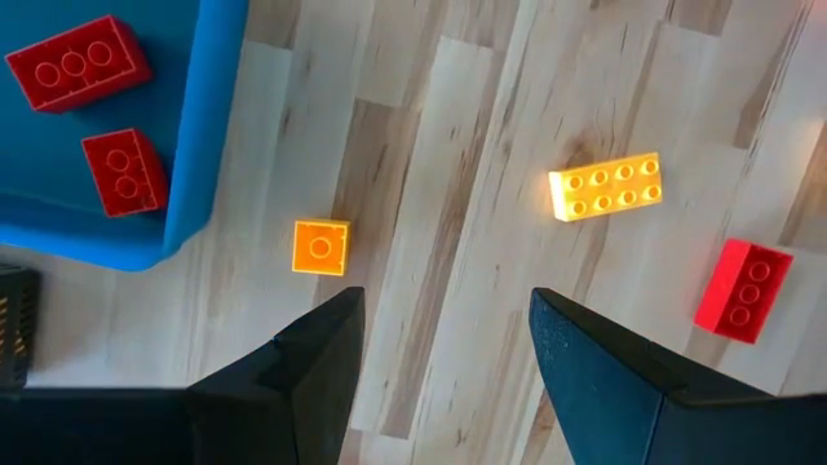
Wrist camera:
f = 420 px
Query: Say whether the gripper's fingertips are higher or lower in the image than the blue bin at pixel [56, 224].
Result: Lower.
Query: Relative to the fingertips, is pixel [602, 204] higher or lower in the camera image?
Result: Higher.
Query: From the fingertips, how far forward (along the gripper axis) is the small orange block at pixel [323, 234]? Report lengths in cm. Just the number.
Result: 15.1
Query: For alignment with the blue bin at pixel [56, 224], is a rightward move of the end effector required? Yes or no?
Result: No.
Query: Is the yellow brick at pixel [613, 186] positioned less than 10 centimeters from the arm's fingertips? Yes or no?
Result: No.
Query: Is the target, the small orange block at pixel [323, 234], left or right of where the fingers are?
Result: left
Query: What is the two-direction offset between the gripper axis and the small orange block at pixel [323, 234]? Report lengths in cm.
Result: left: 6.9; down: 3.3
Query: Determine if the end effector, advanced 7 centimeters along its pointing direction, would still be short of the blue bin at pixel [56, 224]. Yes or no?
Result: Yes.
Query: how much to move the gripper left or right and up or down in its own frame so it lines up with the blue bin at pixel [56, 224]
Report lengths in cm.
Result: left: 22.1; down: 2.0
